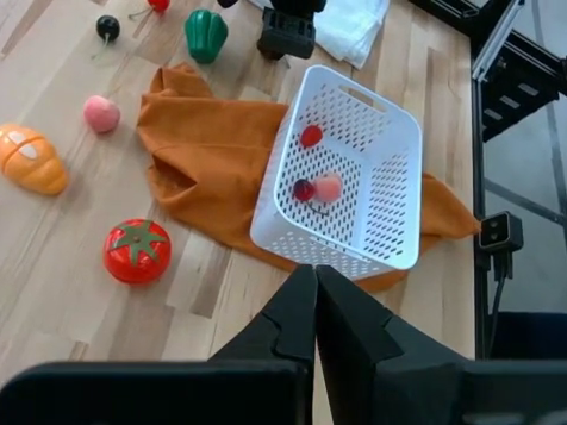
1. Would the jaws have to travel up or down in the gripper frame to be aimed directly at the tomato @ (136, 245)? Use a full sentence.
For pointing at the tomato @ (136, 245), the required vertical shift in the tool frame is down.
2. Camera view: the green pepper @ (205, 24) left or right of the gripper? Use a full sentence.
Horizontally, the green pepper @ (205, 24) is offset from the gripper to the left.
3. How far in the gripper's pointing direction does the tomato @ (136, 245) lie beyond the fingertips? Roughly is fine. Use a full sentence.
The tomato @ (136, 245) lies ahead of the gripper tips, along the gripper axis, by 183 mm.
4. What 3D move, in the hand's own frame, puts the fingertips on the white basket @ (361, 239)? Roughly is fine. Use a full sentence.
The hand-frame displacement from the fingertips to the white basket @ (361, 239) is 74 mm right, 118 mm down and 308 mm forward.
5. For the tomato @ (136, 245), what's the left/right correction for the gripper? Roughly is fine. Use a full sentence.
The side offset from the fingertips to the tomato @ (136, 245) works out to 130 mm left.
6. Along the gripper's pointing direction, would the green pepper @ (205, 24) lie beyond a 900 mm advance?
No.
